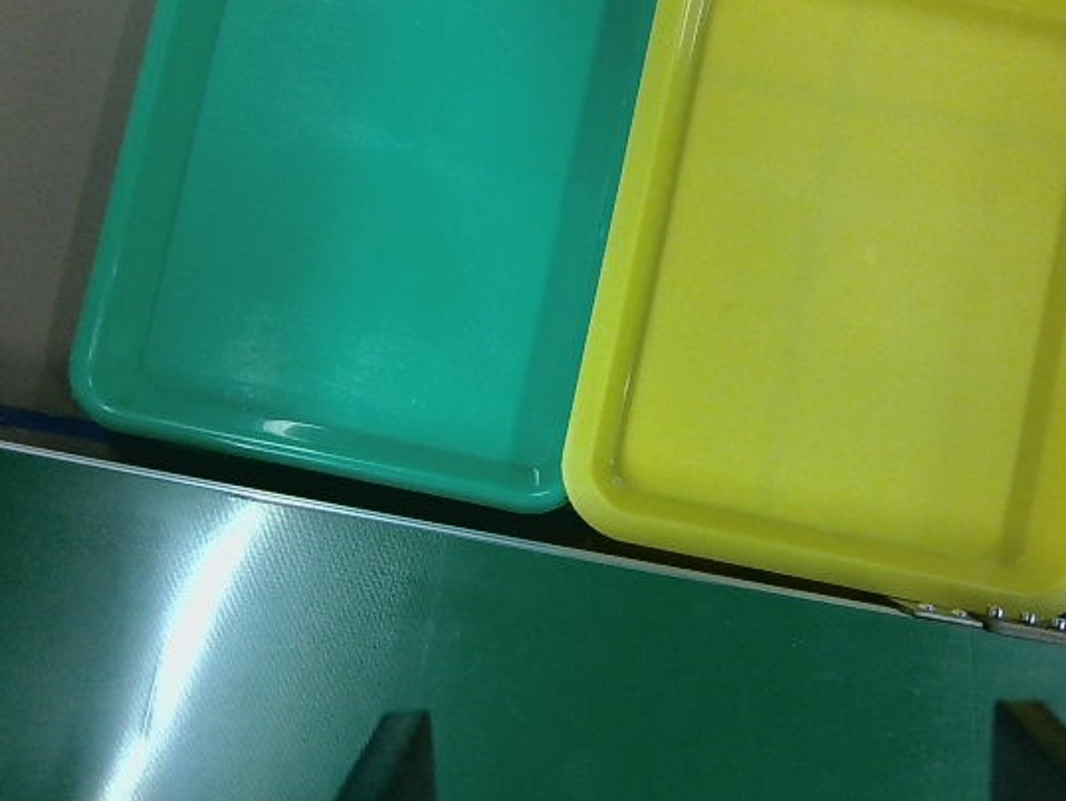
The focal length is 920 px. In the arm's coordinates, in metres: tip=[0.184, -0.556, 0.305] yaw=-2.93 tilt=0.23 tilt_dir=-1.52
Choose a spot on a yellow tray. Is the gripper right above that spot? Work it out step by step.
Yellow tray: at (872, 276)
Going straight down, the gripper lands at: (650, 592)
Gap right in the picture ≈ 0.119 m
Gap up in the picture ≈ 0.150 m
Picture right, in the arm's axes = (cos(yaw), sin(yaw)) = (cos(-2.93), sin(-2.93)) = (-0.978, -0.210)
Picture up, in the arm's axes = (-sin(yaw), cos(yaw)) = (0.210, -0.978)
Move = gap right · picture right + gap up · picture up = 0.119 · (-0.978, -0.210) + 0.150 · (0.210, -0.978) = (-0.085, -0.172) m
Target = tip + move = (0.184, -0.556) + (-0.085, -0.172) = (0.099, -0.728) m
Distance to move = √((-0.085)² + (-0.172)²) = 0.192 m
Lined up (within 0.02 m)? 0.192 ≥ 0.02, so no
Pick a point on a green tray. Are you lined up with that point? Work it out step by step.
Green tray: at (359, 197)
Going straight down, the gripper lands at: (650, 592)
Gap right in the picture ≈ -0.141 m
Gap up in the picture ≈ 0.194 m
Picture right, in the arm's axes = (cos(yaw), sin(yaw)) = (cos(-2.93), sin(-2.93)) = (-0.978, -0.210)
Picture up, in the arm's axes = (-sin(yaw), cos(yaw)) = (0.210, -0.978)
Move = gap right · picture right + gap up · picture up = -0.141 · (-0.978, -0.210) + 0.194 · (0.210, -0.978) = (0.179, -0.160) m
Target = tip + move = (0.184, -0.556) + (0.179, -0.160) = (0.363, -0.716) m
Distance to move = √(0.179² + (-0.160)²) = 0.240 m
Lined up (within 0.02 m)? 0.240 ≥ 0.02, so no
